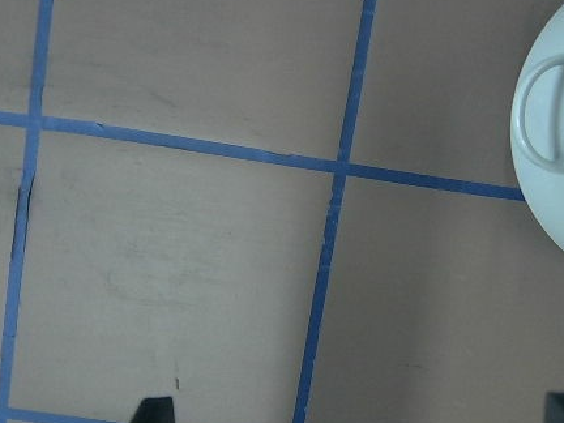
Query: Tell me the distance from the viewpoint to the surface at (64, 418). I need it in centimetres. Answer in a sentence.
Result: The surface at (64, 418) lies at roughly 50.6 centimetres from the camera.
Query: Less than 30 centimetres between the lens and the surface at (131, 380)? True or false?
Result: false
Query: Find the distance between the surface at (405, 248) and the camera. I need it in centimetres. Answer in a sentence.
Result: In camera coordinates, the surface at (405, 248) has a depth of 48.1 centimetres.
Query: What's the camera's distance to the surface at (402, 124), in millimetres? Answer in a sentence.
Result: The range from the camera to the surface at (402, 124) is 466 millimetres.
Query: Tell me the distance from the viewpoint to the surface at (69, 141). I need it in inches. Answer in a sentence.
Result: Seen from the camera, the surface at (69, 141) lies at a depth of 18.6 inches.
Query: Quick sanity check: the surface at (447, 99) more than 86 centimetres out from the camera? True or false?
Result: false
